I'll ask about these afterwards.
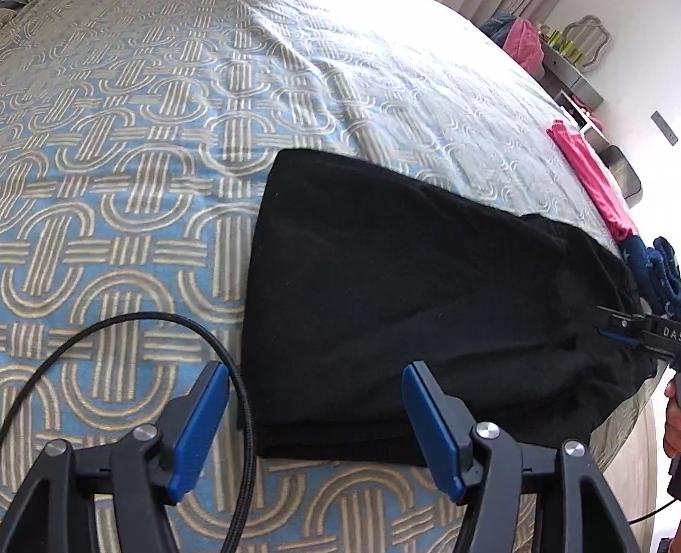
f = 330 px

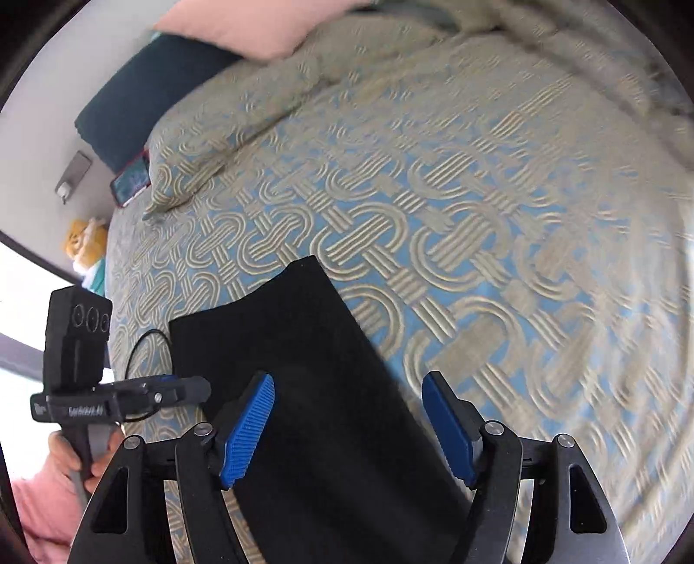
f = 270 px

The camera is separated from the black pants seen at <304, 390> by 0.168 m.
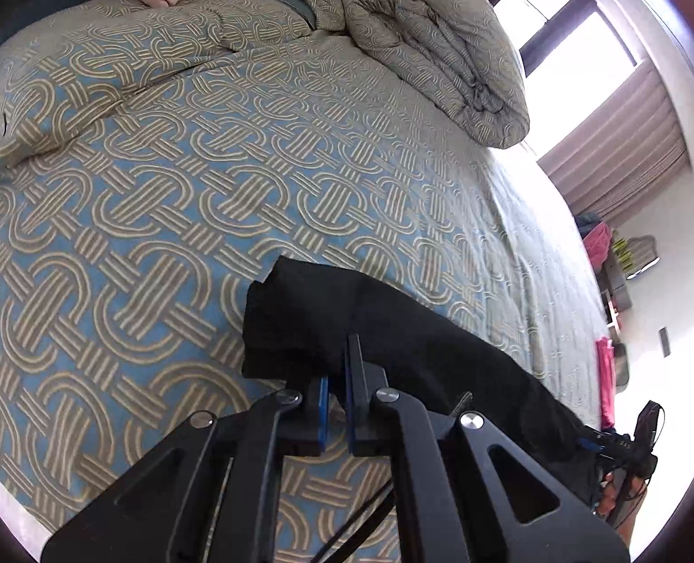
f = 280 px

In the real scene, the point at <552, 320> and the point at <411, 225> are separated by 0.355 m, point to point.
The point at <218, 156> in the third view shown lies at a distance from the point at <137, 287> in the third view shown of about 0.132 m.
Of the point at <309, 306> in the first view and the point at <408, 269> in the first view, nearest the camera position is the point at <309, 306> in the first view.
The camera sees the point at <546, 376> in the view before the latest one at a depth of 0.135 m.
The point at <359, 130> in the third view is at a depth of 0.323 m.
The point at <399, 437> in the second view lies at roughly 0.143 m from the camera.
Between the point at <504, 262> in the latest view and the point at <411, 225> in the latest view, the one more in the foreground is the point at <411, 225> in the latest view.
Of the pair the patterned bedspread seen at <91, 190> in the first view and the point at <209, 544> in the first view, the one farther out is the patterned bedspread seen at <91, 190> in the first view.
